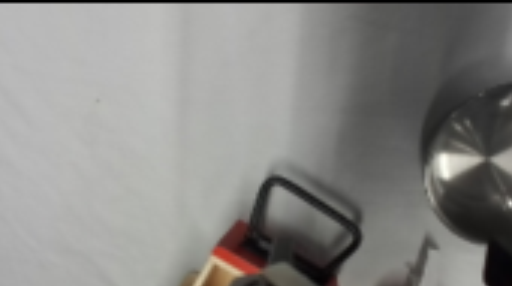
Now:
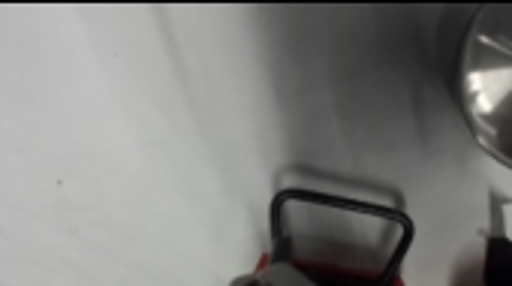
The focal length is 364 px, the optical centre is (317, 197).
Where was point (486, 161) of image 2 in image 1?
[429, 213]
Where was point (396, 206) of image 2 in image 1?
[354, 220]
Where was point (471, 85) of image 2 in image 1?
[438, 156]
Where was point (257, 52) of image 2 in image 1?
[295, 68]
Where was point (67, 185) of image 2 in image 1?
[103, 106]
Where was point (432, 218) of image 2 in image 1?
[376, 240]
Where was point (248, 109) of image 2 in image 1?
[271, 106]
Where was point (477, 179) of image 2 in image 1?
[419, 223]
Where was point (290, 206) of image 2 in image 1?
[276, 191]
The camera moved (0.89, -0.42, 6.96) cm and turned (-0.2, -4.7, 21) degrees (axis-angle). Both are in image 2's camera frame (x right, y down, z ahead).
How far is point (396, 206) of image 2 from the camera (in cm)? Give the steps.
Same point in image 1: (354, 220)
Lens distortion: small
Corrected for the turn = (354, 220) rotated by (0.2, 4.7, -21) degrees = (389, 199)
Parallax in x = 389 - 396 = -7 px, too small to triangulate
Depth ≈ 28.9 cm
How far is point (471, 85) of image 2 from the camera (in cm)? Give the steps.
Same point in image 1: (438, 156)
Lens distortion: small
Corrected for the turn = (438, 156) rotated by (0.2, 4.7, -21) degrees = (448, 106)
Parallax in x = 448 - 471 = -23 px
Pixels from centre = 448 - 317 = 131 px
Depth = (focal length * move right - pixels from centre * move ahead) / parallax = (364 * 0.89 - 131 * 6.96) / (-23) = (323.96 - 911.76) / (-23) = -587.8 / (-23) = 25.6 cm
